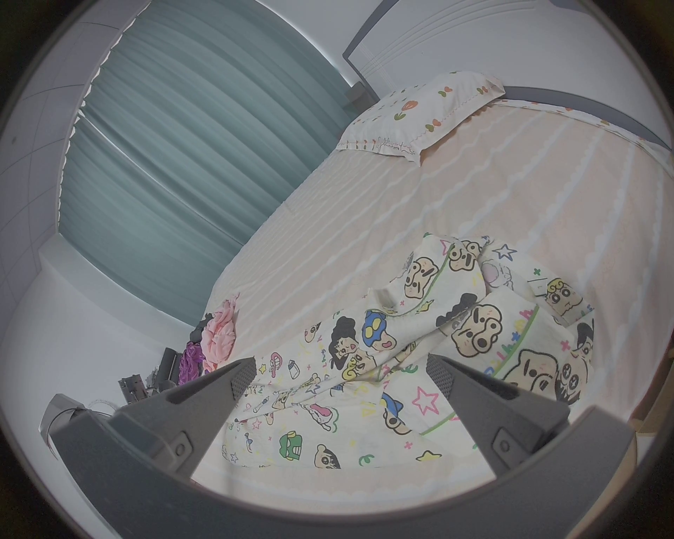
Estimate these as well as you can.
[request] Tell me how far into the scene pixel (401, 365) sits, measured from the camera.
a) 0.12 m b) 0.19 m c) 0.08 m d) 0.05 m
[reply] b) 0.19 m
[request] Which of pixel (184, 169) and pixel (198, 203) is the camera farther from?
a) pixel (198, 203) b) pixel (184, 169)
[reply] a) pixel (198, 203)
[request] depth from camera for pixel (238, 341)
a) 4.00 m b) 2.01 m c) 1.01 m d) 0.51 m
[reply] d) 0.51 m
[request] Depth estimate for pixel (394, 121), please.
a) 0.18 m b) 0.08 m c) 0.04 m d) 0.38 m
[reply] d) 0.38 m
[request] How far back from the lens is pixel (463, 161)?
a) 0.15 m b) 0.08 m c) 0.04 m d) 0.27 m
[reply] d) 0.27 m
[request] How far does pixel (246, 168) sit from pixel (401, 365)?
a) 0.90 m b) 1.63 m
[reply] b) 1.63 m
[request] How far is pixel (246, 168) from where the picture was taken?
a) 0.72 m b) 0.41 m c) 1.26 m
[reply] c) 1.26 m
